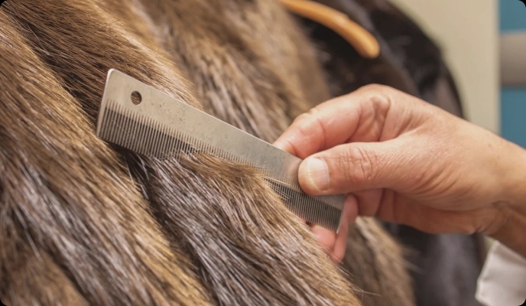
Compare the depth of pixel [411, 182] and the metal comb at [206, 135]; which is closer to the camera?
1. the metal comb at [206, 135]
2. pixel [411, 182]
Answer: 1
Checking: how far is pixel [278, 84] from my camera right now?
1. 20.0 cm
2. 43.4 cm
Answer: 2
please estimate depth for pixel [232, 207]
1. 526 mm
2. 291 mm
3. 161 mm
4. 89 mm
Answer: 2
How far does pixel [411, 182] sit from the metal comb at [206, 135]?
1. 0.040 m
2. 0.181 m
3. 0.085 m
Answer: 2
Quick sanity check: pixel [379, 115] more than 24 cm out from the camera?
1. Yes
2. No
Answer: 1
